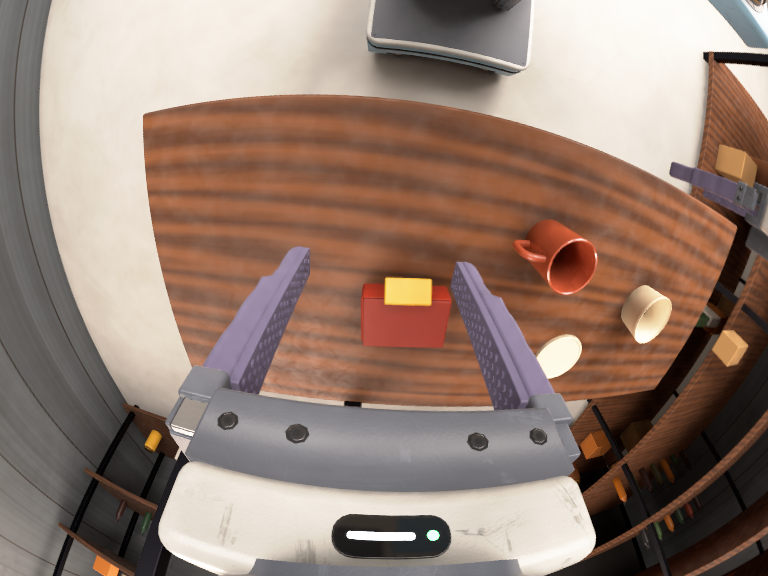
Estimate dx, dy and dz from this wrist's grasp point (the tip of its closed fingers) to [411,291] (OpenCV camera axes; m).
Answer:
(0.041, 0.017, 0.275)

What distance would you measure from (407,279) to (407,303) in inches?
1.39

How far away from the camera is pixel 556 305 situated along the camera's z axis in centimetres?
51.8

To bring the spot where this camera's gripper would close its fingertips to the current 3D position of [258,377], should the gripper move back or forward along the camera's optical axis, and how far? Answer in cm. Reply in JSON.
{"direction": "back", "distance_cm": 7.7}

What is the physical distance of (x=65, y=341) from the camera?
1.354 m

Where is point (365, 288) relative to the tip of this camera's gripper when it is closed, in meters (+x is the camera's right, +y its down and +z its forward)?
(-0.028, 0.012, 0.307)

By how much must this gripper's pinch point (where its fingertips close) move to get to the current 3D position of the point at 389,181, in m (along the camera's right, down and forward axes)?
(0.009, -0.140, 0.244)

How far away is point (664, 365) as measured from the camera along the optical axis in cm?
63.9

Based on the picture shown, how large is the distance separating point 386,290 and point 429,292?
0.209ft

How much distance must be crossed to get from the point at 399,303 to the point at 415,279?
4.3 cm

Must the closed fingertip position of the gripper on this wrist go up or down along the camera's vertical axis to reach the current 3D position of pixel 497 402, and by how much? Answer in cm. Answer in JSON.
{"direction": "down", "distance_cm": 5.1}

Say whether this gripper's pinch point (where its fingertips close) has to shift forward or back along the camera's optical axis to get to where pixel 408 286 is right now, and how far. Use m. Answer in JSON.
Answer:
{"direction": "forward", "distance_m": 0.275}

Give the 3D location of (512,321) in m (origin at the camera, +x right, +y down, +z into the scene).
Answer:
(0.053, 0.014, 0.115)

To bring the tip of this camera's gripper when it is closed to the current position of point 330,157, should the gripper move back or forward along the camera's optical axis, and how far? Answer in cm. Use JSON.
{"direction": "forward", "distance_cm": 22.6}

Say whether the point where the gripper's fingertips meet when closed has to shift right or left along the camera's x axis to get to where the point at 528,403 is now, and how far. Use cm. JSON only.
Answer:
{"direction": "right", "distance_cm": 4.4}

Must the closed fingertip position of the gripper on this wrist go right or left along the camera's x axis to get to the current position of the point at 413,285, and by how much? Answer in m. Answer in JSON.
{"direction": "right", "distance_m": 0.044}

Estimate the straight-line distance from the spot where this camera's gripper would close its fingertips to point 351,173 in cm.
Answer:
28.5

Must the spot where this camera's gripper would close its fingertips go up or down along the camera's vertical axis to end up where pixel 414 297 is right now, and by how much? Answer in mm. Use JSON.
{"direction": "down", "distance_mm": 25}

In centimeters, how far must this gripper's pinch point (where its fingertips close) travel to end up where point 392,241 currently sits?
29.7

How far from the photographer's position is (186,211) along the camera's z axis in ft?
1.393
